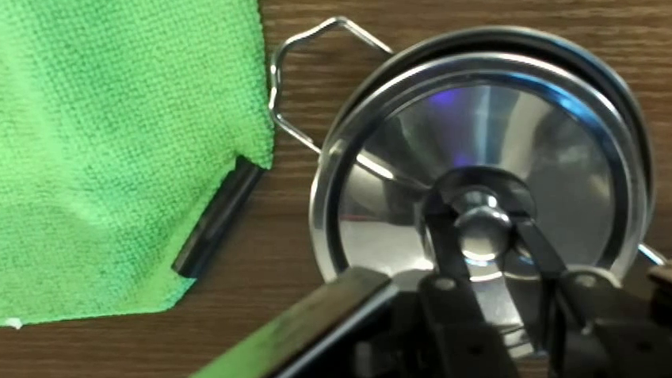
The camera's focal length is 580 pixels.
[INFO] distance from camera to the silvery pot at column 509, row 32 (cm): 16.4
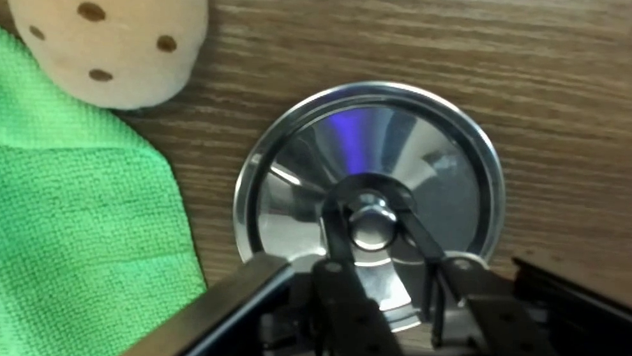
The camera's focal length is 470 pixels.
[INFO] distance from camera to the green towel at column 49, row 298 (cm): 16.8
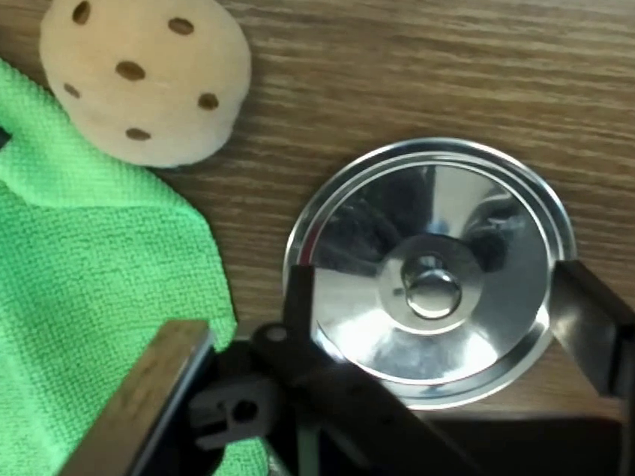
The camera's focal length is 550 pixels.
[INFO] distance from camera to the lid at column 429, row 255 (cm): 18.2
